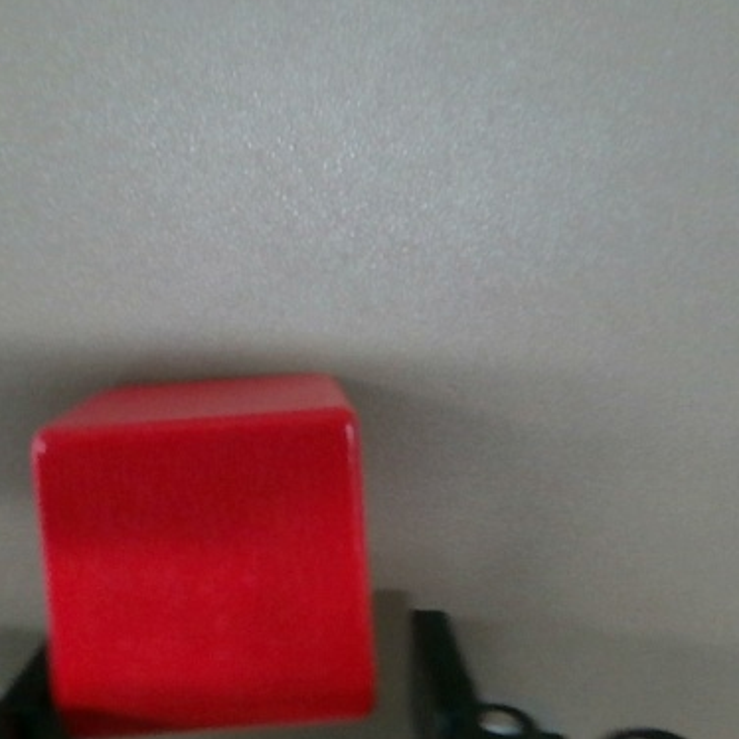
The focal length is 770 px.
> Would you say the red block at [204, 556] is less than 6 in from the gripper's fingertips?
yes
